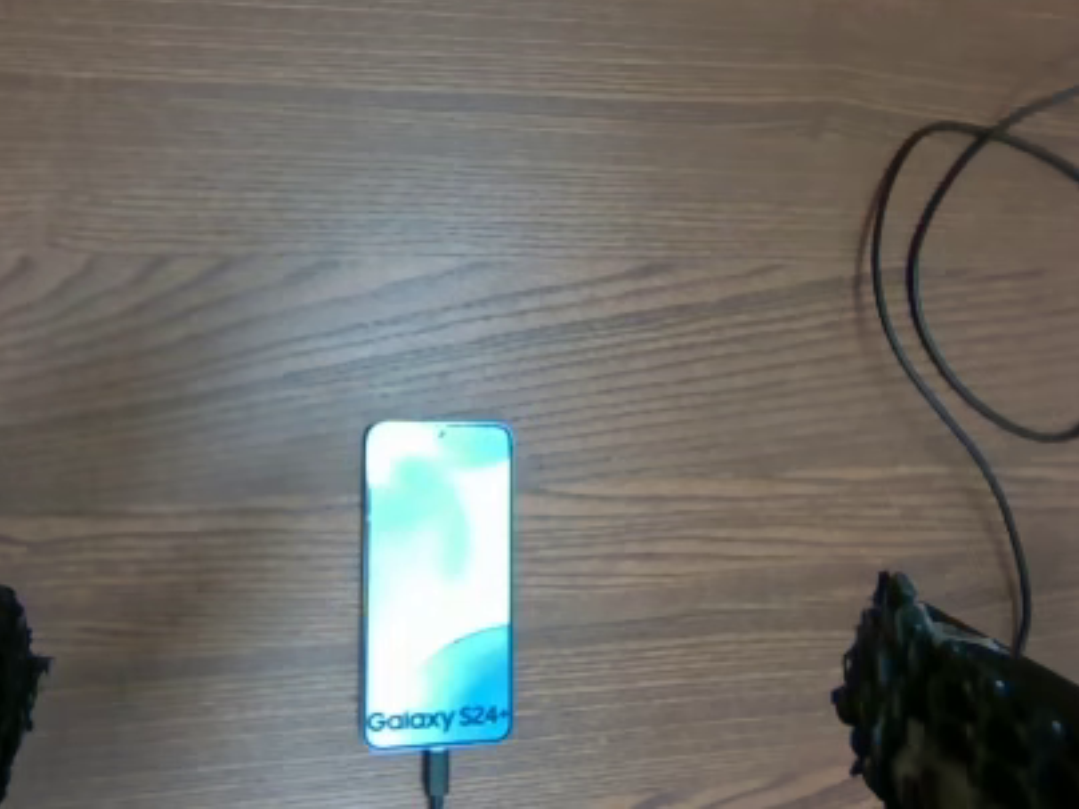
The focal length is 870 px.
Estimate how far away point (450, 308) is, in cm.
45.7
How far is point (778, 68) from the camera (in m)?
0.52
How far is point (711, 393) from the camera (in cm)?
48.7
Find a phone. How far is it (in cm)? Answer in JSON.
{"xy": [439, 463], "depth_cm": 43.9}
